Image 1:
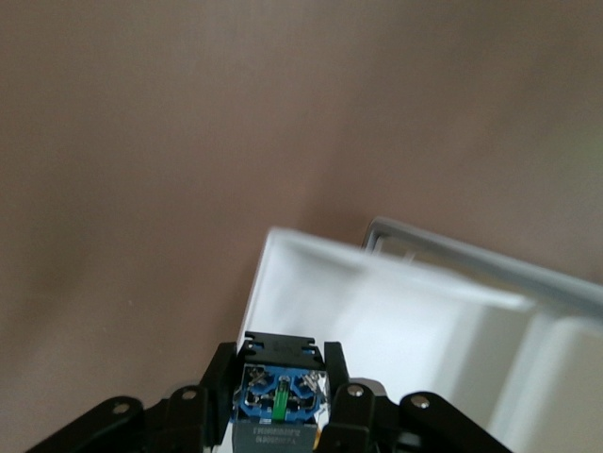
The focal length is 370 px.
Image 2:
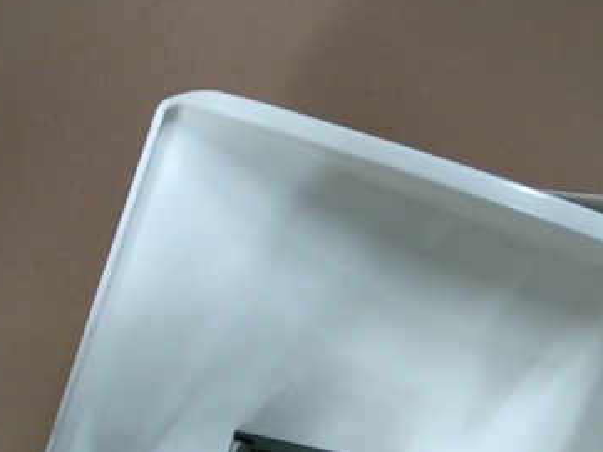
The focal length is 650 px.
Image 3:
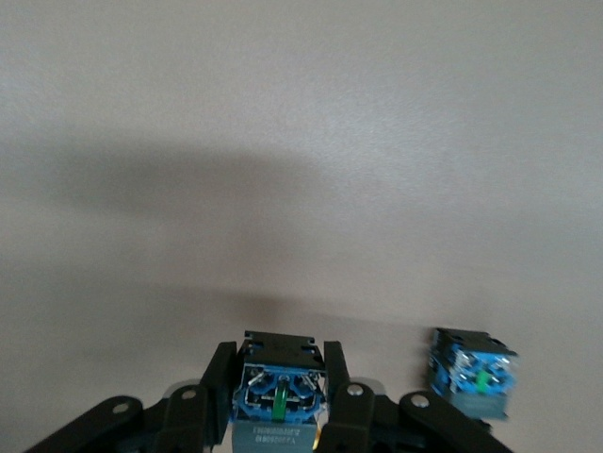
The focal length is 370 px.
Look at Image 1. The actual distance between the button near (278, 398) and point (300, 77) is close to 28.2 cm.
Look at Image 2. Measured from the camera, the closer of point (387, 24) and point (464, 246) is point (464, 246).
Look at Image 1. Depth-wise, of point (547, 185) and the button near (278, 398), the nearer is the button near (278, 398).
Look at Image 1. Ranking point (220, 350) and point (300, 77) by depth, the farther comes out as point (300, 77).
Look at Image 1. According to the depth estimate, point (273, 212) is 35.2 cm from the camera.
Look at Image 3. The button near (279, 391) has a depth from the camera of 13.3 cm.
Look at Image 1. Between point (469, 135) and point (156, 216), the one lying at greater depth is point (469, 135).
